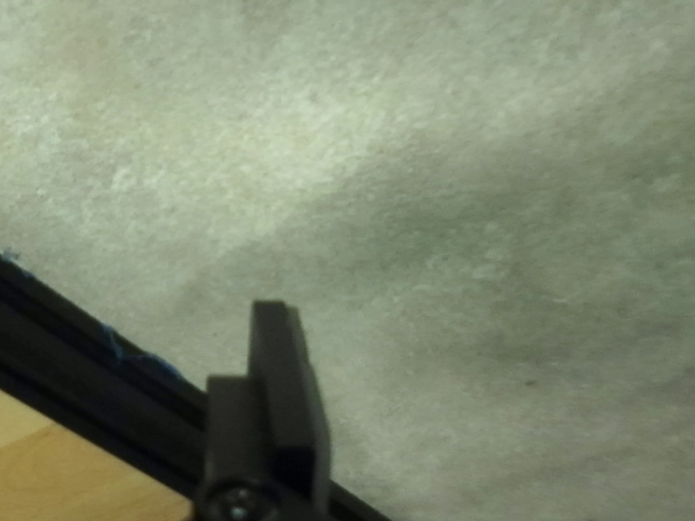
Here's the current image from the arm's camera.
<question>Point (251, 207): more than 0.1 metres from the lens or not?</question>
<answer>yes</answer>
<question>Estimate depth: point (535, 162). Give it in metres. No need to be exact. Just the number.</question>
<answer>0.20</answer>
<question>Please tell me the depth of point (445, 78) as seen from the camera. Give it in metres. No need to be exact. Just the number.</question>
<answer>0.18</answer>
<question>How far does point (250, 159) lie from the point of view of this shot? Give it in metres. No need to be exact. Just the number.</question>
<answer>0.19</answer>
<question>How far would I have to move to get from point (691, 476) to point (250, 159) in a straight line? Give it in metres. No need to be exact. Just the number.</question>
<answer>0.18</answer>
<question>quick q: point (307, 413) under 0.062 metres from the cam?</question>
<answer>no</answer>
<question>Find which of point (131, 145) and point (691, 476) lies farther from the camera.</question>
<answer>point (691, 476)</answer>
